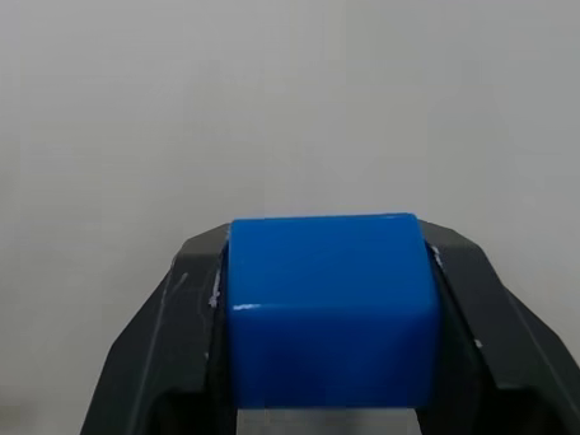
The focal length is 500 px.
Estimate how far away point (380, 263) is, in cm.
6.9
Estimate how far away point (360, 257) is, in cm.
7.0
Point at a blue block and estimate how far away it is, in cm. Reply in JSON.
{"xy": [333, 307], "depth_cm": 6.5}
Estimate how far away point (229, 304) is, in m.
0.068
